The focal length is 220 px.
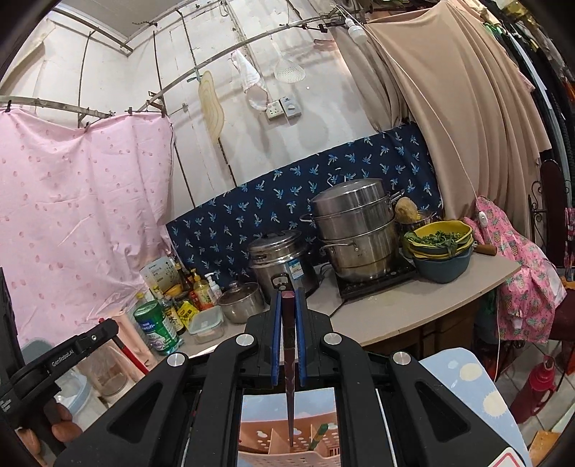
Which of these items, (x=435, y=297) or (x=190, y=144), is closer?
(x=435, y=297)

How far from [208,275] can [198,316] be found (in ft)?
0.97

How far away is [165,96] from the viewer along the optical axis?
1053mm

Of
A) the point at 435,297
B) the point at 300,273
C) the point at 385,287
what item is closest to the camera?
the point at 435,297

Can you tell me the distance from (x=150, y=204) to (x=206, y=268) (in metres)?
0.49

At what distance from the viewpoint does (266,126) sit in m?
1.08

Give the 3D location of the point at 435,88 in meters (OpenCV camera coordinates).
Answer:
(0.666, -0.692, 0.663)

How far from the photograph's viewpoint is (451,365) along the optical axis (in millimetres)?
329

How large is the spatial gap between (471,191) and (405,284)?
60.1 centimetres

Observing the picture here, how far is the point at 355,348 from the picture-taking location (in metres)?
0.07

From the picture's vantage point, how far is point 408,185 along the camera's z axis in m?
0.90

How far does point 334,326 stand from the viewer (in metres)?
0.63

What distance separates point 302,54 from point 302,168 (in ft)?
2.44

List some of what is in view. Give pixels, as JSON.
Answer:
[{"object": "green-handled utensil", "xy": [319, 433]}, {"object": "dark maroon chopstick", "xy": [290, 395]}, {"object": "spotted tablecloth", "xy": [467, 387]}]

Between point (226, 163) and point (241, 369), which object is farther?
point (226, 163)

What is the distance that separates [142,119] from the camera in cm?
89.8

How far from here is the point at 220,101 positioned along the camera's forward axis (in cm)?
105.7

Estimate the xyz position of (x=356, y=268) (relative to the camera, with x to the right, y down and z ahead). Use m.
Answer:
(0.224, 0.091, 0.717)
